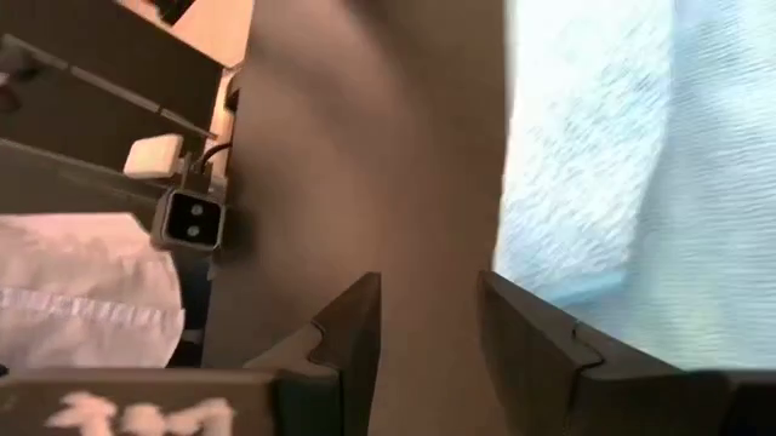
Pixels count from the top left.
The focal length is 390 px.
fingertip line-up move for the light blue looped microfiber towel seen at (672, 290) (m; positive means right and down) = [0.08, 0.01]
